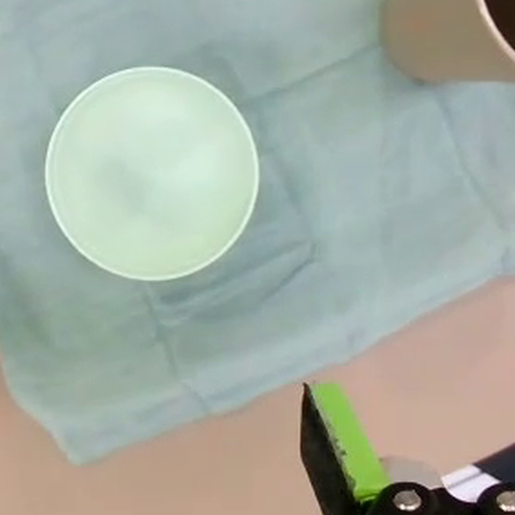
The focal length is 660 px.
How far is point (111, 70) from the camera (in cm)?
39.5
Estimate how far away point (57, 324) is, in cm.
40.9
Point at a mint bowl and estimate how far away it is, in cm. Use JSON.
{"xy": [151, 171], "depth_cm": 39.4}
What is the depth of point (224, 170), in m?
0.364
